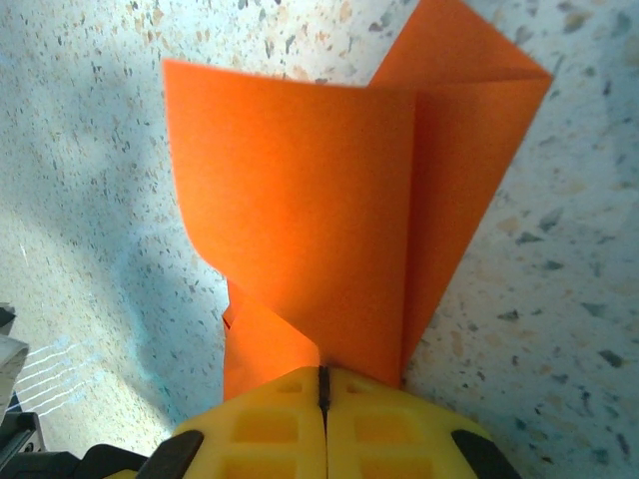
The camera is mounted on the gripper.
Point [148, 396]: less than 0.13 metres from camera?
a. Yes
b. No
b
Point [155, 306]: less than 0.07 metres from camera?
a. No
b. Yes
a
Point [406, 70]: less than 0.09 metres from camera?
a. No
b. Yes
b
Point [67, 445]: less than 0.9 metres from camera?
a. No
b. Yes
b
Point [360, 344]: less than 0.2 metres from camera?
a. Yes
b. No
a
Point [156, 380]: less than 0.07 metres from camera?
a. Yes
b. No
b
